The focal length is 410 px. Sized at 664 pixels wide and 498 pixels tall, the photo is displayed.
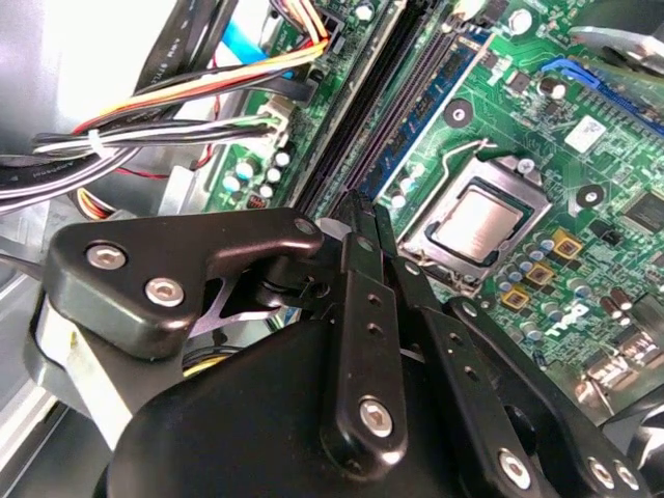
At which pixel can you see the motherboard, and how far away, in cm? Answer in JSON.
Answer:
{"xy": [581, 239], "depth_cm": 19.9}

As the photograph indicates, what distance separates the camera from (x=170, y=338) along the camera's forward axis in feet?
0.23

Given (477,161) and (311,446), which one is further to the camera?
(477,161)

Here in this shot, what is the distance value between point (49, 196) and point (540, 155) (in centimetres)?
19.4

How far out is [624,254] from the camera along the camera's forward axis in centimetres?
20.2

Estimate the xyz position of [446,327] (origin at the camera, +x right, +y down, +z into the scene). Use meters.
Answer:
(0.028, 0.020, 0.099)

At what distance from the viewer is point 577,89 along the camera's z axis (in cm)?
16.4

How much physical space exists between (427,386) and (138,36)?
185 mm

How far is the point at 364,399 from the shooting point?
2.66 inches

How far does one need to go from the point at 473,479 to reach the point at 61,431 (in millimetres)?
222

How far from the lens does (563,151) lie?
177 millimetres

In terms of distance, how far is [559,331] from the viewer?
0.758 feet

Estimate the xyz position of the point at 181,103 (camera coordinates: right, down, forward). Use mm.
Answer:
(-49, -47, 135)

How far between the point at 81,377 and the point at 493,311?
8.07 inches

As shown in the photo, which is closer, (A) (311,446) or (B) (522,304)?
(A) (311,446)

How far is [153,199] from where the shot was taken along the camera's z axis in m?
0.22

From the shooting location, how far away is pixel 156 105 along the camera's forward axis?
0.12m

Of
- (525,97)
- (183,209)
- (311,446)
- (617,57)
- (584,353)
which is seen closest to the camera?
(311,446)
